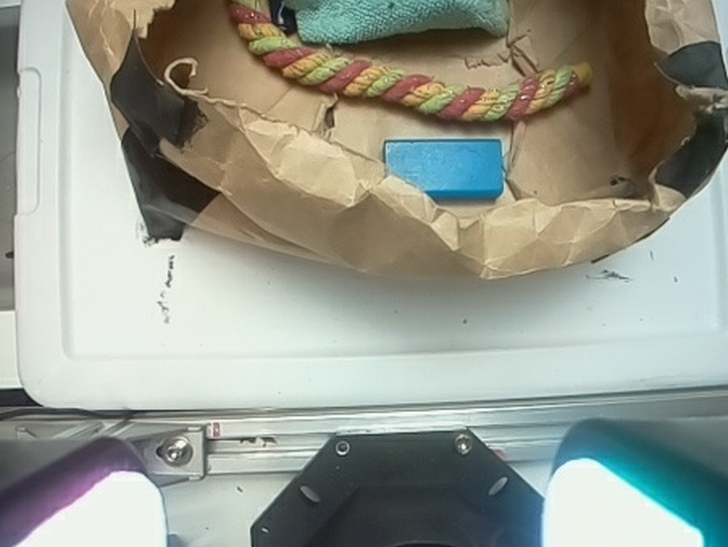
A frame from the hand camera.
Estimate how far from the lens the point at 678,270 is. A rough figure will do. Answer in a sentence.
It's roughly 0.30 m from the lens.
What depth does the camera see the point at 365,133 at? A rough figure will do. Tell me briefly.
Roughly 0.30 m from the viewpoint.
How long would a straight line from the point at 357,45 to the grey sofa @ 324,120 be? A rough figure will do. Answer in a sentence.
I can't see the grey sofa here.
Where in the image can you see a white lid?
330,325
